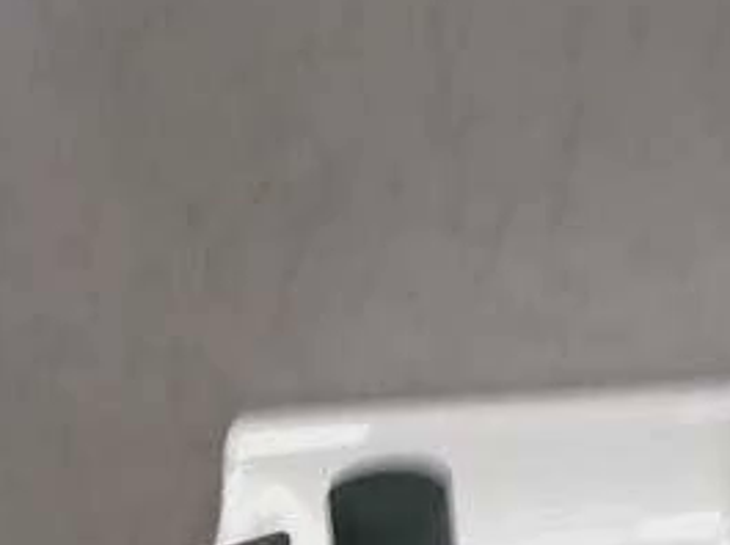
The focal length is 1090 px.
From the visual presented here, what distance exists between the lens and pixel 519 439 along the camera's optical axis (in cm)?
46.5

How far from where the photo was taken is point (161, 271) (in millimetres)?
472

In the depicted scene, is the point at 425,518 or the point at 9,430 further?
the point at 9,430

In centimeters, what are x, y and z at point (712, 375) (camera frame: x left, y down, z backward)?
(-15.5, 4.6, -47.1)

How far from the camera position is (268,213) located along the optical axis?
0.461 m

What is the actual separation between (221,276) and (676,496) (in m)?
0.216

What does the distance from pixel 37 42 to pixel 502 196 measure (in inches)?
7.71

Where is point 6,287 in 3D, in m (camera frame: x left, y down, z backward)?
(0.151, 0.007, -0.478)

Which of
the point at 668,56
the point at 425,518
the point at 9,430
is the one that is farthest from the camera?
the point at 9,430

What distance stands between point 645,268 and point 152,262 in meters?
0.210

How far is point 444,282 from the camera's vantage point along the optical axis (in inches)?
18.31

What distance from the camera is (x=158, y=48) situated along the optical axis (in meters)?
0.444

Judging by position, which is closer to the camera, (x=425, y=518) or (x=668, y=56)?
(x=425, y=518)

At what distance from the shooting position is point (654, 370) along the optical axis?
1.548ft

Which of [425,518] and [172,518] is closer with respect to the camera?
[425,518]

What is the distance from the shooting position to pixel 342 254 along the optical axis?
46.4 centimetres

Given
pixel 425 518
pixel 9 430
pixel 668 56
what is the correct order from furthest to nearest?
1. pixel 9 430
2. pixel 668 56
3. pixel 425 518

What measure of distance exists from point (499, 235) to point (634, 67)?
0.089 metres

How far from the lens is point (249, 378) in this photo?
1.587 feet

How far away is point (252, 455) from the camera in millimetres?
468

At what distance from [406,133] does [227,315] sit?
0.111 meters

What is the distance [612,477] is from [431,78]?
7.28 inches

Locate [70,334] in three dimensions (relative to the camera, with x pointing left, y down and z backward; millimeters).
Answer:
(126, 27, -483)
